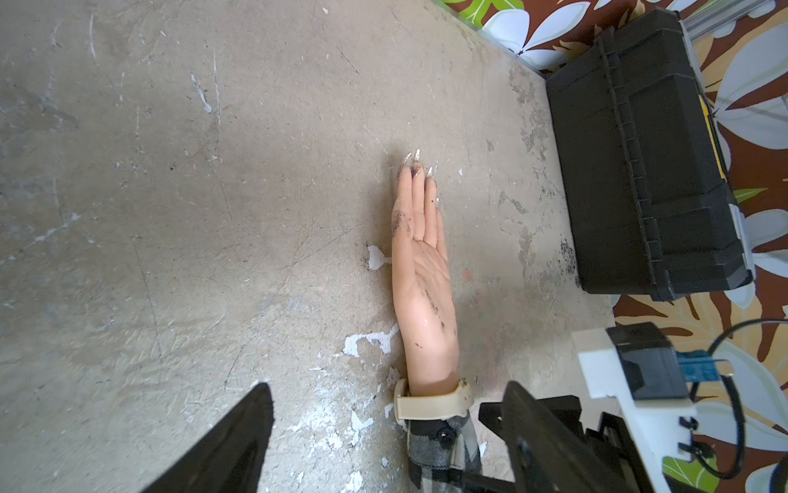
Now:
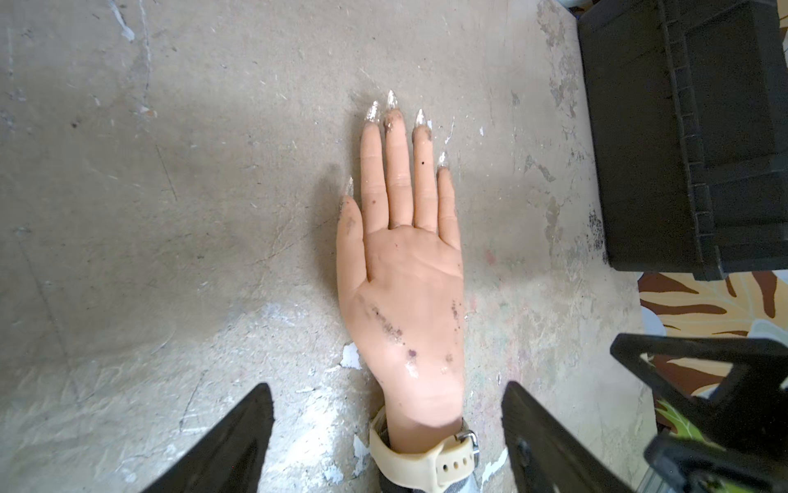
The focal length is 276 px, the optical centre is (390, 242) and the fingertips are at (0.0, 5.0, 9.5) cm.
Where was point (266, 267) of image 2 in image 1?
[290, 271]
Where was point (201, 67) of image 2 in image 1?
[252, 128]
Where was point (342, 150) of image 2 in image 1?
[348, 186]
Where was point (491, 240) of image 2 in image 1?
[469, 260]
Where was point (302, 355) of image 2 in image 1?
[313, 340]
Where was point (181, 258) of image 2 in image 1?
[232, 261]
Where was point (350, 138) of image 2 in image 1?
[355, 177]
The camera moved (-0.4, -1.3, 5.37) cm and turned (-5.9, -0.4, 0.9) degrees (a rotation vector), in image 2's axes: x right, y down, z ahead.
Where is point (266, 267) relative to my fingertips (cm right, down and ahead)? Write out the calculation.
In image 1: (290, 271)
Lens distortion: small
Corrected for the turn = (290, 271) rotated by (5.9, 0.4, -0.9) degrees = (293, 244)
Disparity in x = 293 - 266 = 27 px
Pixels from centre = 293 - 390 = -97 px
Depth = (focal length * move right - pixels from centre * move ahead) / disparity = (276 * (-0.4) - (-97) * 5.37) / 27 = (-110.4 - (-520.89)) / 27 = 410.49 / 27 = 15.2 cm
Right of the camera = (x - centre x) * depth / focal length = (266 - 390) * 15.2 / 276 = -6.8 cm
Down from the camera = (y - centre y) * depth / focal length = (267 - 242) * 15.2 / 276 = 1.4 cm
Offset = (right, down, depth) - fingertips = (-6.8, 1.4, 15.2) - (0.0, 5.0, 9.5) = (-6.8, -3.6, 5.7) cm
Would closing now pinch that exact spot? no
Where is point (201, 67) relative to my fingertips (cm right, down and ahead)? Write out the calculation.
In image 1: (252, 128)
Lens distortion: small
Corrected for the turn = (252, 128) rotated by (5.9, 0.4, -0.9) degrees = (246, 96)
Disparity in x = 246 - 201 = 45 px
Pixels from centre = 246 - 390 = -144 px
Depth = (focal length * move right - pixels from centre * move ahead) / disparity = (276 * (-0.4) - (-144) * 5.37) / 45 = (-110.4 - (-773.28)) / 45 = 662.88 / 45 = 14.7 cm
Right of the camera ≈ -10.1 cm
Down from the camera ≈ -8.8 cm
Offset = (right, down, depth) - fingertips = (-10.1, -8.8, 14.7) - (0.0, 5.0, 9.5) = (-10.1, -13.8, 5.2) cm
Would closing now pinch that exact spot? no
